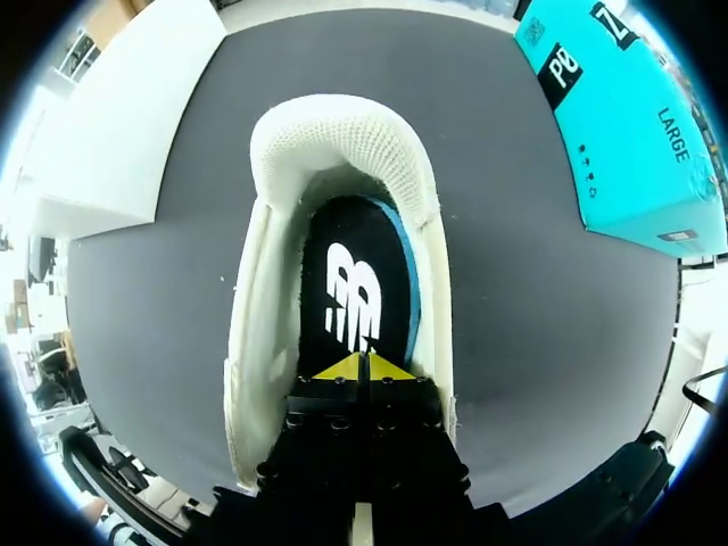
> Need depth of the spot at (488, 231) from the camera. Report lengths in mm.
Looking through the camera, the spot at (488, 231) is about 154mm away.
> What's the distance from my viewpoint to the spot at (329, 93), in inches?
In camera coordinates, the spot at (329, 93) has a depth of 6.5in.
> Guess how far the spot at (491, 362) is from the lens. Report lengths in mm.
The camera is separated from the spot at (491, 362) by 149mm.
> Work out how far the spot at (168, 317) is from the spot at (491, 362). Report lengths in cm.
A string stretched from the spot at (168, 317) to the spot at (491, 362) would measure 27.4cm.
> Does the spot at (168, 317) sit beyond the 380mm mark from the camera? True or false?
False.
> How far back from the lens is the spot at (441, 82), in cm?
From the lens, the spot at (441, 82) is about 16.1cm away.
